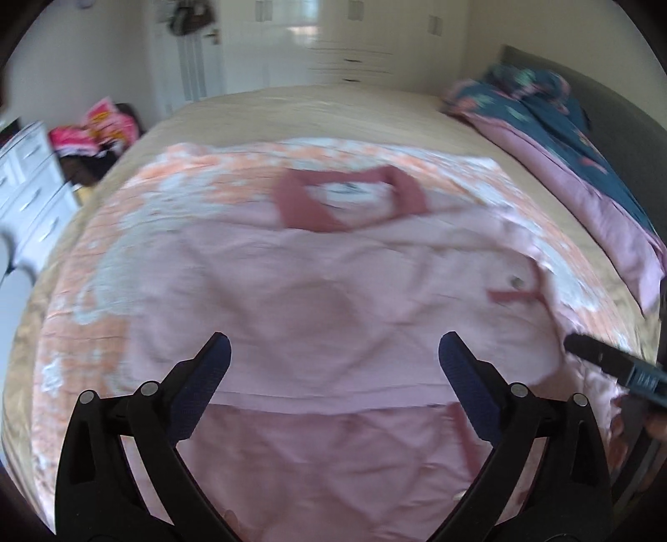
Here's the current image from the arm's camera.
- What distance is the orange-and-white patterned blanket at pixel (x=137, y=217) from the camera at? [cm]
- 36.0 cm
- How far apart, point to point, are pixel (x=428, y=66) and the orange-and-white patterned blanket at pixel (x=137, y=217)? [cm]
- 275.4 cm
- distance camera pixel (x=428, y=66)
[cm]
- 186.2 cm
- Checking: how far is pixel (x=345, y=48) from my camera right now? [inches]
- 66.7 in
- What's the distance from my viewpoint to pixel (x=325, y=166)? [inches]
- 19.0 in
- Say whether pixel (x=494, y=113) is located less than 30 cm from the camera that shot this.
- nope
